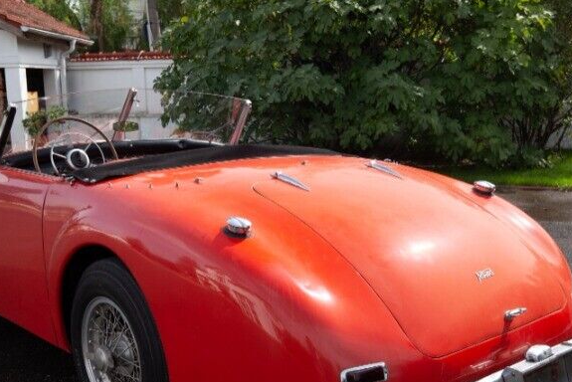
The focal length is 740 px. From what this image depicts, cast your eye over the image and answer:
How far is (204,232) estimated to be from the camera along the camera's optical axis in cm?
259

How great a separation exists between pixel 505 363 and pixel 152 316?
1254 mm

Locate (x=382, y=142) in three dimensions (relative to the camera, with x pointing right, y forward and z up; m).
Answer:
(1.58, 12.27, 0.79)

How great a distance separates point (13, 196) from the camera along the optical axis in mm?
3558

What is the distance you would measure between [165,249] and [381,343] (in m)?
0.84

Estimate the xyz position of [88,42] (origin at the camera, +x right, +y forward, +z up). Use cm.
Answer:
(-503, 1877, 376)

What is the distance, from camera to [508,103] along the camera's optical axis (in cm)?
1128

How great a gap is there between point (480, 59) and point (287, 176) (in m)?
8.30

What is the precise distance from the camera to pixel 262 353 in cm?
230

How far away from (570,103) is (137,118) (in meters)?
10.7

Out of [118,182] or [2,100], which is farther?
[2,100]

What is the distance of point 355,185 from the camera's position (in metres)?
3.18

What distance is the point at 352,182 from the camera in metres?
3.22

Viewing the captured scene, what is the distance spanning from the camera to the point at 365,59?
11.1 meters

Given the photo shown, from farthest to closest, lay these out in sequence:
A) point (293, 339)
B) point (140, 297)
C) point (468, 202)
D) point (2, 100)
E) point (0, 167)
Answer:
point (2, 100)
point (0, 167)
point (468, 202)
point (140, 297)
point (293, 339)

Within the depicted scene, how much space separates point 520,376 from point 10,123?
9.34ft

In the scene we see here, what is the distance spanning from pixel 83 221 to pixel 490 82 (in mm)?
9116

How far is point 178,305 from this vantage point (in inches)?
99.0

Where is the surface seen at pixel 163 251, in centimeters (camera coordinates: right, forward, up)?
(-44, 262, -22)

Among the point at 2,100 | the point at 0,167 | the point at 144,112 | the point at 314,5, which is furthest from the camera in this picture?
the point at 2,100

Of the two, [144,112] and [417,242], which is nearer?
[417,242]

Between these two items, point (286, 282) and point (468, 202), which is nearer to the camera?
point (286, 282)

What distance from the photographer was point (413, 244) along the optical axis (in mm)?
2714
